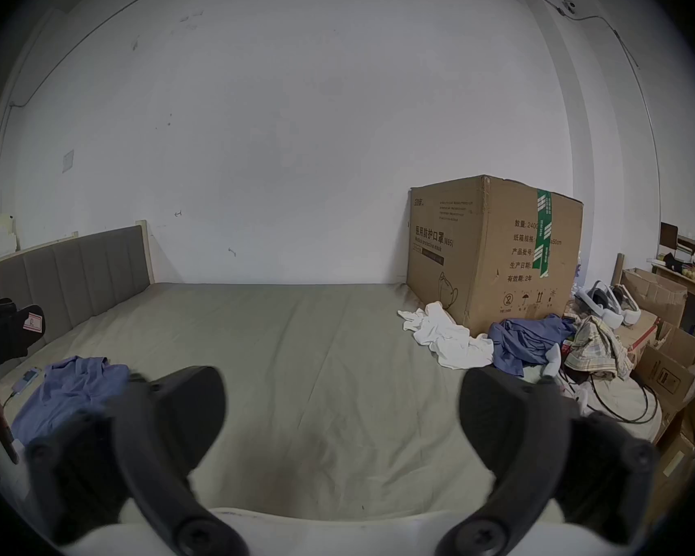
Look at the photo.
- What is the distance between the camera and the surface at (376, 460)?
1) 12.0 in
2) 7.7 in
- 1
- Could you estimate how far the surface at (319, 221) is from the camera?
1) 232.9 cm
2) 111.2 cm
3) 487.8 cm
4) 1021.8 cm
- 2
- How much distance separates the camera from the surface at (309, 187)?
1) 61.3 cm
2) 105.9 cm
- 2
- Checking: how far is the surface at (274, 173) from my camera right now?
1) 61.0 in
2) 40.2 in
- 2
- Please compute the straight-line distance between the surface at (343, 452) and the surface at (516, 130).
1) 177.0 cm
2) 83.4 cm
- 1
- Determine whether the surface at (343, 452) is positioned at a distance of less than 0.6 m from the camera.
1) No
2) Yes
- 2
